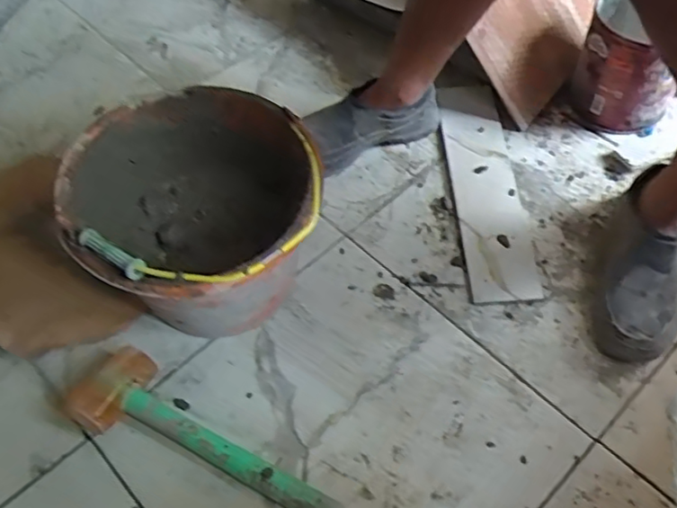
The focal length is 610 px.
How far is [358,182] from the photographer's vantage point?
897 millimetres

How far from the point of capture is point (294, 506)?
2.044 feet

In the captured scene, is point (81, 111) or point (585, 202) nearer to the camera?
point (585, 202)

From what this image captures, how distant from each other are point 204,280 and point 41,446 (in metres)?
0.34

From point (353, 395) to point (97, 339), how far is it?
33.1cm

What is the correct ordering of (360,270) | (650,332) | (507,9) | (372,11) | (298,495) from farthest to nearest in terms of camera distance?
1. (372,11)
2. (507,9)
3. (360,270)
4. (650,332)
5. (298,495)

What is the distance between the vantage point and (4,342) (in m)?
0.77

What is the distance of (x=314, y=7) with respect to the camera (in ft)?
3.78

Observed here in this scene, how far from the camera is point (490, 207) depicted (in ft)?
2.81

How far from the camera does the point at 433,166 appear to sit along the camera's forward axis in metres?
0.91

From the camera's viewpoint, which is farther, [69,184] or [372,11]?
[372,11]

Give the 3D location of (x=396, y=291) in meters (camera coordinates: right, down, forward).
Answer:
(0.076, 0.049, 0.792)

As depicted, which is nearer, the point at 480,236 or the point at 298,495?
the point at 298,495

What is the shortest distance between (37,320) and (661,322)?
0.77 metres

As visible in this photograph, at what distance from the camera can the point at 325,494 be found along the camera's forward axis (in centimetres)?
64.1

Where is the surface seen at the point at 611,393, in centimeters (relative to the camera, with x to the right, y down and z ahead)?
(31.7, 16.2, 69.6)

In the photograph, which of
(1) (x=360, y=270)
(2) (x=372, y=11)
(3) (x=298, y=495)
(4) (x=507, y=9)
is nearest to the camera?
(3) (x=298, y=495)

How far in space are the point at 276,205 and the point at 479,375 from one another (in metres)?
0.35

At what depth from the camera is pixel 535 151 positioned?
3.010ft

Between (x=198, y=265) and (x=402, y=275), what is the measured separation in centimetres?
26.3

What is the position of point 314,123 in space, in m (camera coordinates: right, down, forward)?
(-0.035, -0.193, 0.919)

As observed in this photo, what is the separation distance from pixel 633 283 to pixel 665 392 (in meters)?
0.13

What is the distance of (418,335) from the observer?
2.479ft
